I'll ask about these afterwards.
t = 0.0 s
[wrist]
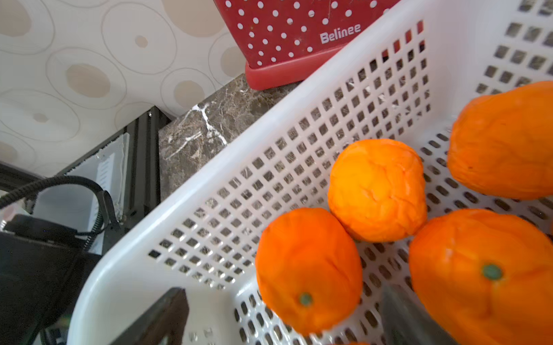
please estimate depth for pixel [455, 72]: 0.171 meters
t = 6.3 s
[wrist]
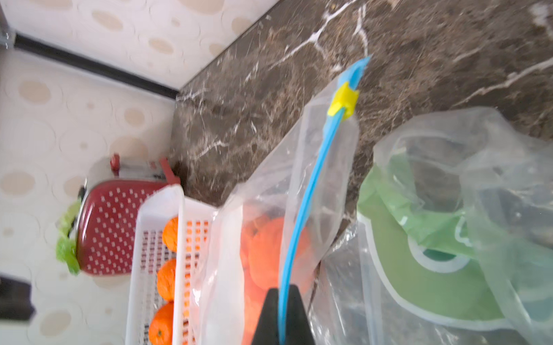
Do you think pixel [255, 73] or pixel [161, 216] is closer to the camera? pixel [255, 73]
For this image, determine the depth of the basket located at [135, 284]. 0.463 meters
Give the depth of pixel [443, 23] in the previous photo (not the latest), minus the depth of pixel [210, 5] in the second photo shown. -0.305 meters
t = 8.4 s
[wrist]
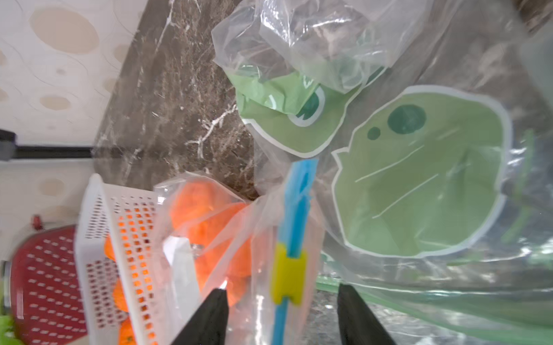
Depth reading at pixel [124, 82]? 0.553 meters
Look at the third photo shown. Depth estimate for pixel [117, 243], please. 0.308 meters
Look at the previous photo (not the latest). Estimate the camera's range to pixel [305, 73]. 0.311 meters
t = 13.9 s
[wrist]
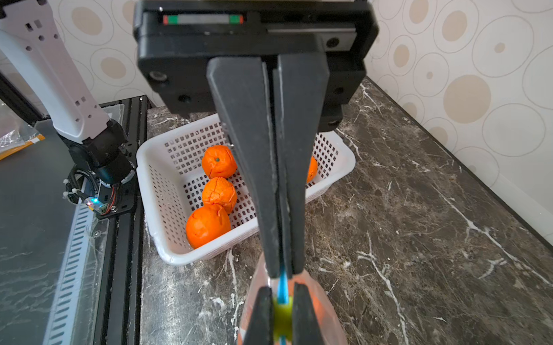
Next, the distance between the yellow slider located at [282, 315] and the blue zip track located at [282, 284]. 0.010 meters
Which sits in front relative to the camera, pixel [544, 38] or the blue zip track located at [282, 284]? the blue zip track located at [282, 284]
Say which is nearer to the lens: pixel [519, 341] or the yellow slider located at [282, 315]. the yellow slider located at [282, 315]
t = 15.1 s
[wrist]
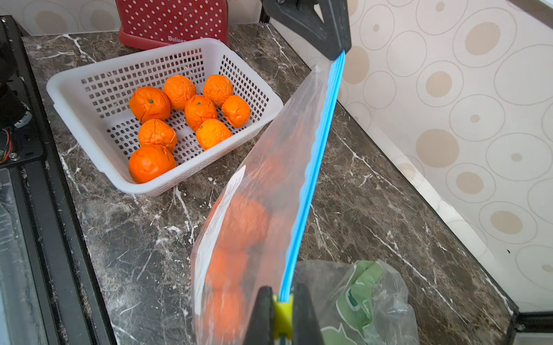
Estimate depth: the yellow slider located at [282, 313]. 0.082 meters
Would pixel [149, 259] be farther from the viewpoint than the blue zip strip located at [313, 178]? yes
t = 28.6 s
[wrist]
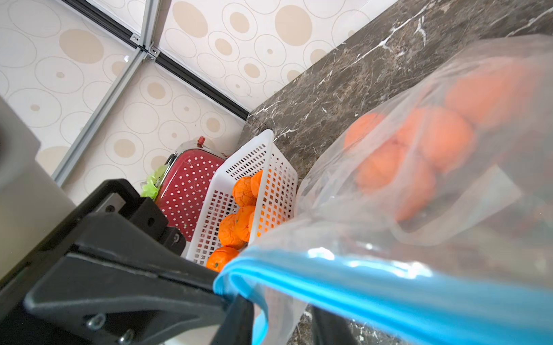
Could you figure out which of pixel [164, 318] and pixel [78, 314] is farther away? pixel [164, 318]
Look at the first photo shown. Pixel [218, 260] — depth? 0.186 meters
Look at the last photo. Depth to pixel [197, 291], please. 0.099 meters
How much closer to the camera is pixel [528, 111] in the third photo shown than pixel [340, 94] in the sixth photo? 0.346 meters
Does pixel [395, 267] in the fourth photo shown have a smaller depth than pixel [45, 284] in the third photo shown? yes
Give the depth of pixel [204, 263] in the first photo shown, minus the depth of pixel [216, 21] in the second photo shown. -0.314 meters
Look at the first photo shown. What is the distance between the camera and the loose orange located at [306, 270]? 0.124 meters
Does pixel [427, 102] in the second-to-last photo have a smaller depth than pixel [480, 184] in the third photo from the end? no
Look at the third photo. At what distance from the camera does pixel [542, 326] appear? 0.132 meters
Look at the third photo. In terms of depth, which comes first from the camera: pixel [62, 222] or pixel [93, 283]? pixel [93, 283]
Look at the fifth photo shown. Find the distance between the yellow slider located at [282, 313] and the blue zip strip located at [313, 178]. 0.052 meters
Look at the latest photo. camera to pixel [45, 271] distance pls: 0.102 meters
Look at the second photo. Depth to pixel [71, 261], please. 0.521 meters
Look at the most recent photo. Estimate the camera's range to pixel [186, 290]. 0.099 meters
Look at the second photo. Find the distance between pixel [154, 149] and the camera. 0.784 meters
